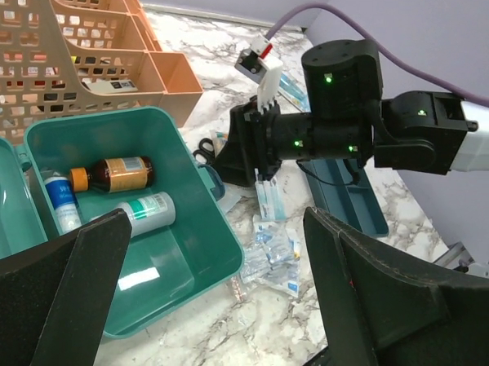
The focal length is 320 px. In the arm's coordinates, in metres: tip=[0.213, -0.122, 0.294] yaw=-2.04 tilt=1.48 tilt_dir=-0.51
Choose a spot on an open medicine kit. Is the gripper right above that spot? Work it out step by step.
Open medicine kit: at (181, 257)
Going straight down, the gripper lands at: (109, 317)
Offset right in the picture ≈ 0.078 m
Offset up in the picture ≈ 0.081 m
Picture right, in the arm's axes = (cos(yaw), sin(yaw)) = (cos(-2.04), sin(-2.04)) = (-0.452, -0.892)
Picture up, in the arm's axes = (-sin(yaw), cos(yaw)) = (0.892, -0.452)
Move = offset right × picture right + offset up × picture up = 0.078 × (-0.452, -0.892) + 0.081 × (0.892, -0.452) = (0.037, -0.106) m
Goal = tip + move = (0.213, -0.122) + (0.037, -0.106) = (0.250, -0.228) m
Length of the move = √(0.037² + (-0.106)²) = 0.112 m
Lined up (within 0.02 m)? 0.112 ≥ 0.02, so no
